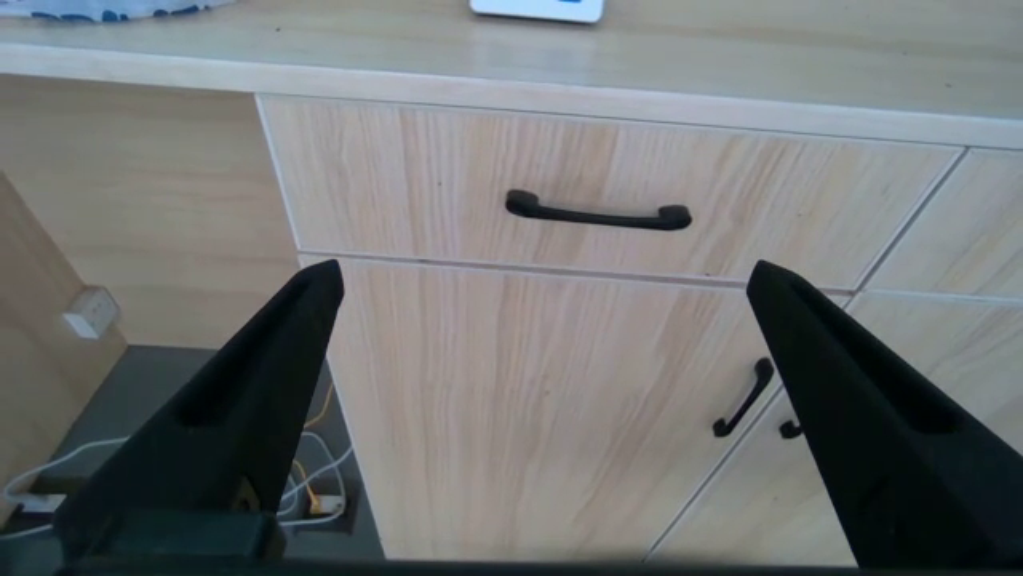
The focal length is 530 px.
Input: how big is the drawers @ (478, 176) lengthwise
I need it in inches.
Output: 17.6in.
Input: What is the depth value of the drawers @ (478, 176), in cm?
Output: Depth: 36.1cm.
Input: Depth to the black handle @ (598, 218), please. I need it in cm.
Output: About 37.2cm from the camera.
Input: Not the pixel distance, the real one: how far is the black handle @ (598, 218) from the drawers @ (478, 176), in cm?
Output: Around 8.9cm.
